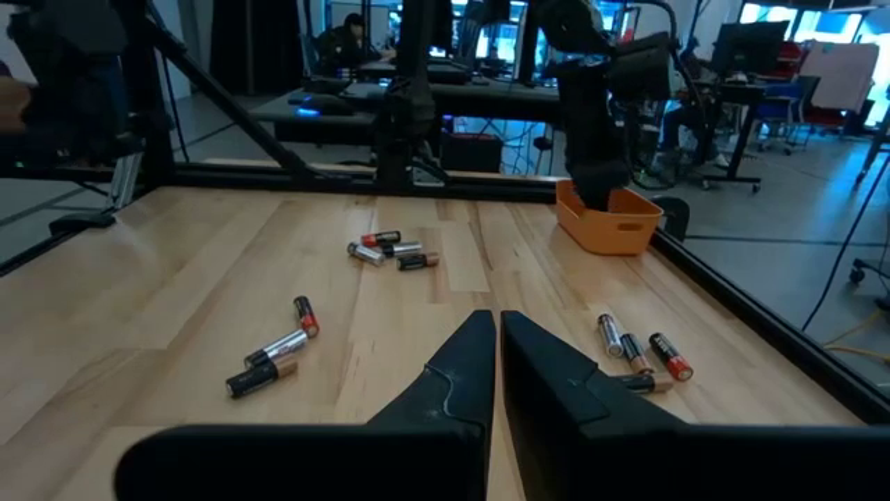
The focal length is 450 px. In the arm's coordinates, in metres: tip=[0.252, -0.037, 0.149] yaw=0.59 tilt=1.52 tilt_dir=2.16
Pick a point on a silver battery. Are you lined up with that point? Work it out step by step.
Silver battery: at (359, 251)
Spot straight below the gripper: below the image
Gap right in the image ≈ -0.101 m
Gap up in the image ≈ 0.377 m
Image right, in the arm's axes = (cos(yaw), sin(yaw)) = (cos(0.59), sin(0.59)) = (0.831, 0.556)
Image up, in the arm's axes = (-sin(yaw), cos(yaw)) = (-0.556, 0.831)
Move = gap right * image right + gap up * image up = -0.101 * (0.831, 0.556) + 0.377 * (-0.556, 0.831) = (-0.294, 0.257) m
Goal = tip + move = (0.252, -0.037) + (-0.294, 0.257) = (-0.042, 0.220) m
Length of the move = sqrt((-0.294)^2 + 0.257^2) = 0.390 m
Lined up (within 0.02 m)? 0.390 >= 0.02, so no
